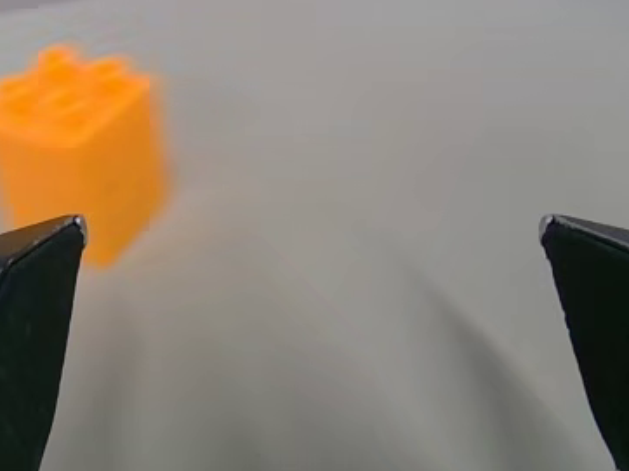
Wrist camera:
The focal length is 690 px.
the surface at (132, 82) to the surface at (588, 365) straight line	121 mm
the surface at (39, 463) to the orange-yellow cube @ (73, 141) straight line	87 mm
the surface at (258, 464) to the surface at (70, 139) straight line	80 mm
the surface at (452, 447) to the surface at (306, 437) straight line	29 mm
measured depth of the orange-yellow cube @ (73, 141)	149 mm
the surface at (70, 139) z distance from camera	149 mm
estimated depth of the surface at (452, 447)	138 mm
depth of the surface at (258, 464)	133 mm
